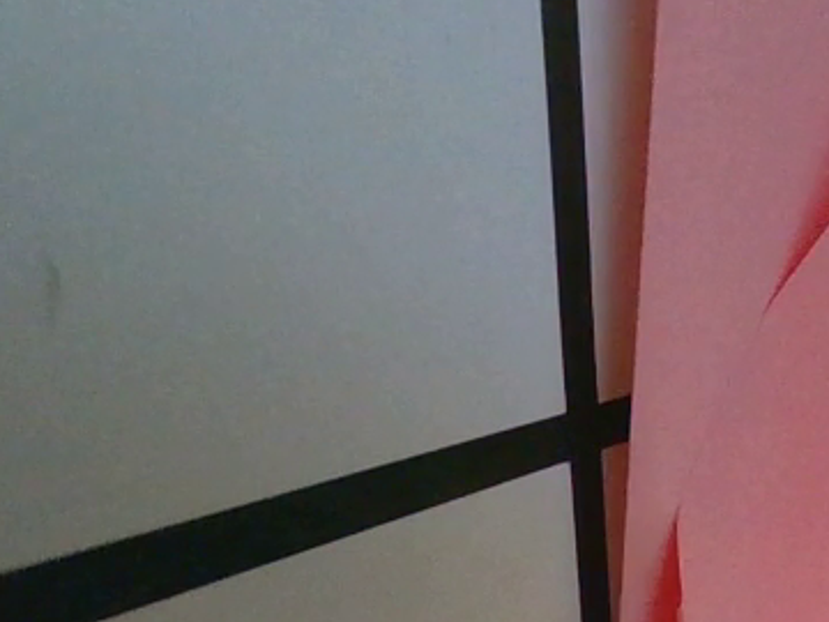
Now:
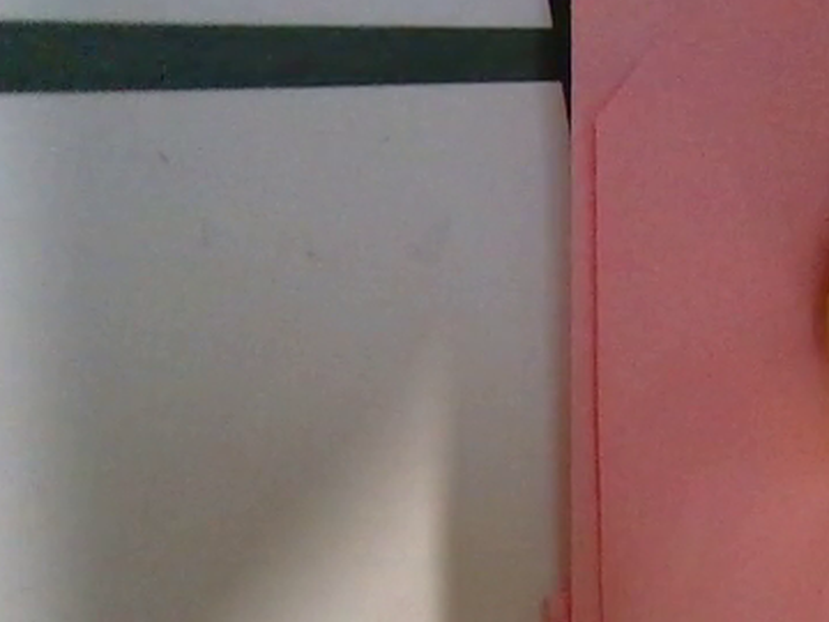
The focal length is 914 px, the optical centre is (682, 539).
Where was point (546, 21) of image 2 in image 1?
[561, 411]
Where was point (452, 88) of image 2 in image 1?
[483, 493]
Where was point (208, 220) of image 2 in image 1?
out of view
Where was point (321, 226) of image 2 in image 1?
out of view
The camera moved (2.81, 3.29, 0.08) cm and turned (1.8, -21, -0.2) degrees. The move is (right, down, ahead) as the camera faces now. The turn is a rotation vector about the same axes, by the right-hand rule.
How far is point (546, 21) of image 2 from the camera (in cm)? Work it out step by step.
Match in image 1: (561, 411)
Lens distortion: small
With the camera's turn undone = (561, 411) rotated by (-1.8, 21, 0.2) degrees = (901, 438)
Disparity in y = 438 − 21 = 417 px
Pixels from centre = 438 − 539 = -101 px
Depth = (focal length × move down − pixels from centre × move ahead) / disparity = (914 × 3.29 − (-101) × 0.08) / 417 = (3007.06 − (-8.08)) / 417 = 3015.14 / 417 = 7.2 cm
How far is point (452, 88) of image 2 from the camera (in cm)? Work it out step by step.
Match in image 1: (483, 493)
Lens distortion: small
With the camera's turn undone = (483, 493) rotated by (-1.8, 21, 0.2) degrees = (822, 522)
Disparity in y = 522 − 88 = 434 px
Pixels from centre = 522 − 539 = -17 px
Depth = (focal length × move down − pixels from centre × move ahead) / disparity = (914 × 3.29 − (-17) × 0.08) / 434 = (3007.06 − (-1.36)) / 434 = 3008.42 / 434 = 6.9 cm
